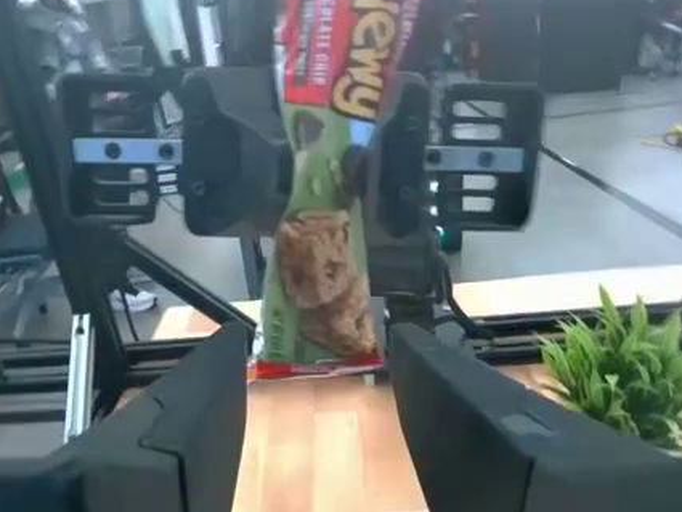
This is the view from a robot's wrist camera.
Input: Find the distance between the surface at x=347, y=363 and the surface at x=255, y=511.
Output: 0.376 meters
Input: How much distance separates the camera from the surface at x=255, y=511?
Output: 0.448 meters
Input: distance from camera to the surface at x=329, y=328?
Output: 0.133 meters
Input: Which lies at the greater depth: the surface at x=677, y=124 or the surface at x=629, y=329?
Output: the surface at x=677, y=124
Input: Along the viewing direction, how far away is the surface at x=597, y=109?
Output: 4.738 meters
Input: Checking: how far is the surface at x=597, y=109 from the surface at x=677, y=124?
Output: 0.663 meters
